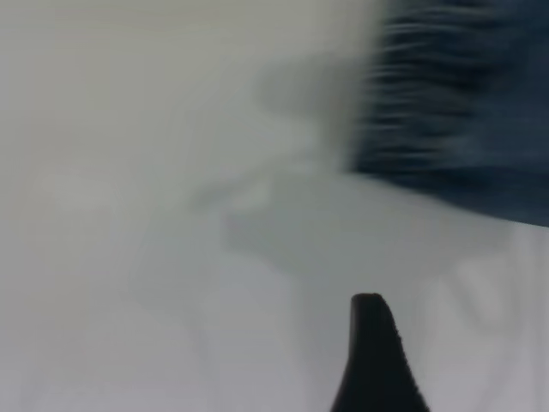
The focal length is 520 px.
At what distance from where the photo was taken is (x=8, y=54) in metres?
0.288

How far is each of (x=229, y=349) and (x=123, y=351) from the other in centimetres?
5.5

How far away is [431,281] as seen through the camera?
0.858ft

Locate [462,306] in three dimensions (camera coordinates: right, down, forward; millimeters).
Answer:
(90, 47, 261)

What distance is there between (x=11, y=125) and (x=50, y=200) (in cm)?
4.5

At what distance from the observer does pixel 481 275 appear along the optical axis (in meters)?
0.259

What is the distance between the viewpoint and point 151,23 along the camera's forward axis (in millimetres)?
288

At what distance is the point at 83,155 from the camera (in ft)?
0.929

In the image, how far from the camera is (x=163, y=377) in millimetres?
270

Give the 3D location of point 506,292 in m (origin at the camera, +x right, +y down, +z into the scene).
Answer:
(0.111, 0.039, 0.259)

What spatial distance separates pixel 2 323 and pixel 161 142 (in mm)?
127

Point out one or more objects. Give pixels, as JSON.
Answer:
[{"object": "blurred waistband", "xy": [447, 104]}]

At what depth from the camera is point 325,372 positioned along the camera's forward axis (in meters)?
0.268

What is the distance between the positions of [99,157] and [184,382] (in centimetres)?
12.7

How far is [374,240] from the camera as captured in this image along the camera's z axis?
264 mm
